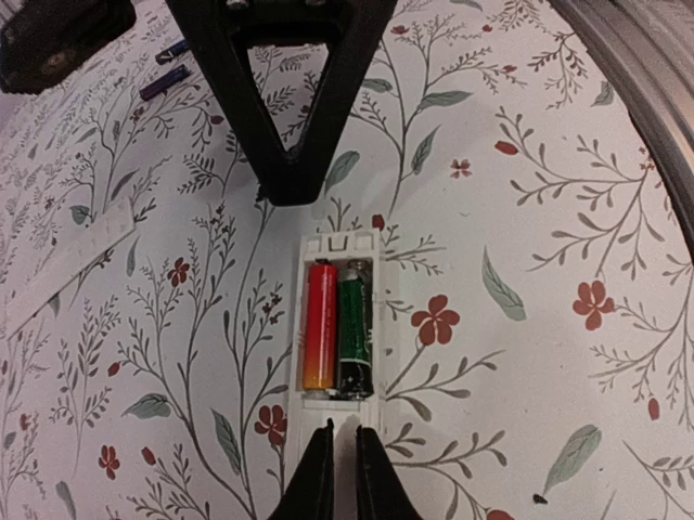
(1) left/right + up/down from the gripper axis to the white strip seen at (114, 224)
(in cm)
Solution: left 14.1 centimetres, up 1.9 centimetres
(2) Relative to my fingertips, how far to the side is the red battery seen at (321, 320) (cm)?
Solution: left 0.8 centimetres
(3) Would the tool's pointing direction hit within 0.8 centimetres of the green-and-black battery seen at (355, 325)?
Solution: nope
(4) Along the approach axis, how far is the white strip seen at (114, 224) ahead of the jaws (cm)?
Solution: 12.3 centimetres
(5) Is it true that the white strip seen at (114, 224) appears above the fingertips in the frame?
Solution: yep
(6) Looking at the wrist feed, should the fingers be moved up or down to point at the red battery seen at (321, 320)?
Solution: up
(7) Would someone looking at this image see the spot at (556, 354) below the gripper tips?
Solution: nope
